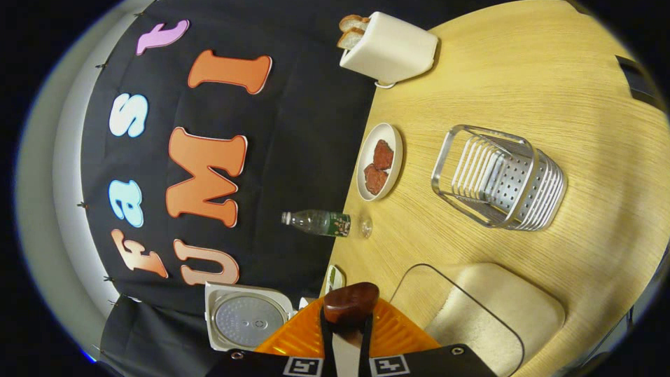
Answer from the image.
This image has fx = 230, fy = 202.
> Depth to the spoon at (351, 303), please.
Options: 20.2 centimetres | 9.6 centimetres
9.6 centimetres
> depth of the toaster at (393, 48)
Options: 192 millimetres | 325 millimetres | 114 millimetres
325 millimetres
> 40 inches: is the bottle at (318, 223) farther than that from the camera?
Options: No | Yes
No
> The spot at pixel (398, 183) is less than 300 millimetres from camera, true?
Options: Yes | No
No
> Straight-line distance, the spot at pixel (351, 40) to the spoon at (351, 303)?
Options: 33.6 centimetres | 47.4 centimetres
47.4 centimetres
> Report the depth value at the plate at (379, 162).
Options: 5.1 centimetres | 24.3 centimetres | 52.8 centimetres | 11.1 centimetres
52.8 centimetres
